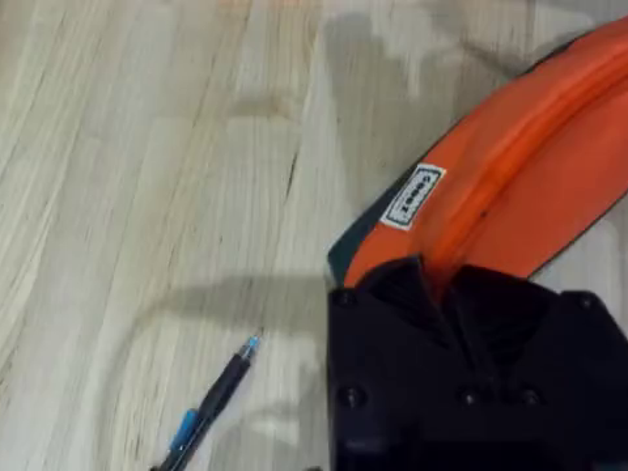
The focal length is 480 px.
What's the depth of pixel [172, 251] in this frame in meters? 0.282 m
What's the depth of the slim dark pen at [208, 406] in this frame in meters? 0.255 m
What's the depth of pixel [247, 105] in this frame in meters? 0.302 m
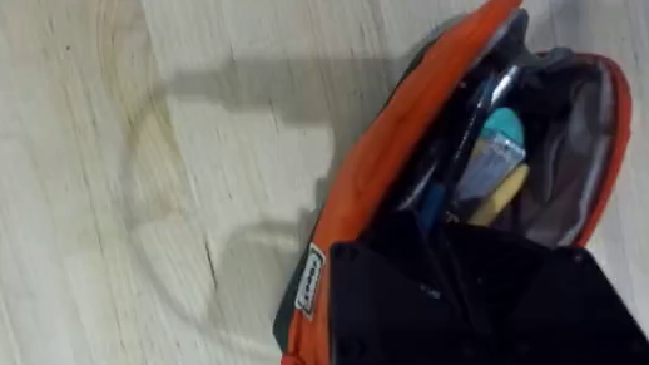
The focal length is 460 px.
What's the depth of pixel [179, 19] in this frame in meters? 0.277 m
What's the depth of the pens at [475, 131] in this frame in meters? 0.191 m
What's the depth of pixel [639, 291] in this frame in meters? 0.278 m
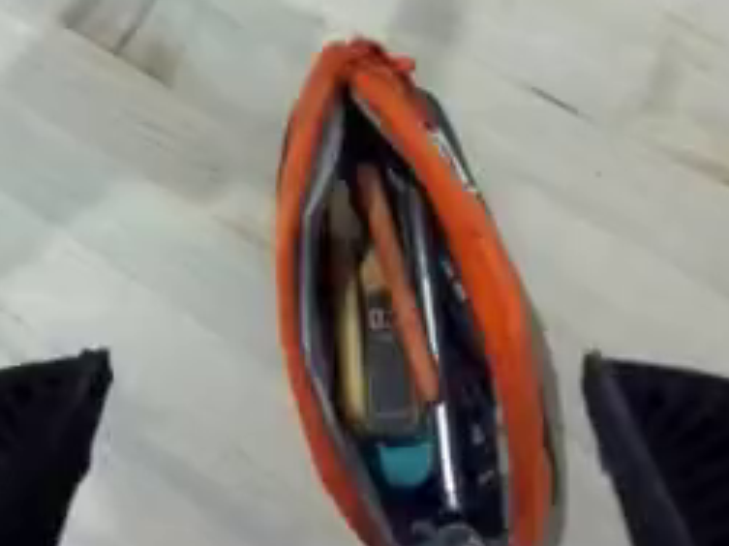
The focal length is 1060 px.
What's the depth of pixel [286, 518] in this frame in meters? 0.465 m
What's the depth of pixel [524, 187] in this frame in meters? 0.498 m
What's the depth of pixel [663, 332] in this frame in meters? 0.466 m
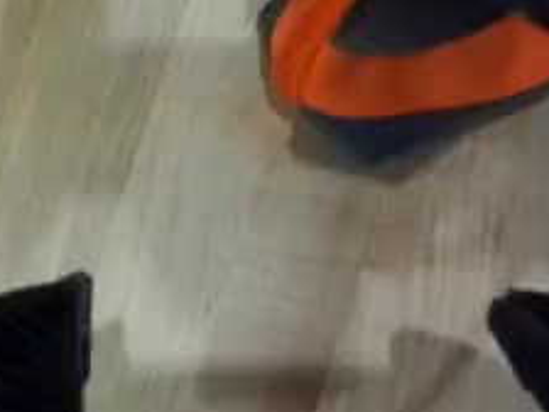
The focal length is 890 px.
What's the depth of pixel [273, 246] in this frame in meters? 0.337 m
What's the depth of pixel [47, 212] in this frame in meters? 0.337 m
What's the depth of pixel [216, 226] in this frame in meters? 0.338 m
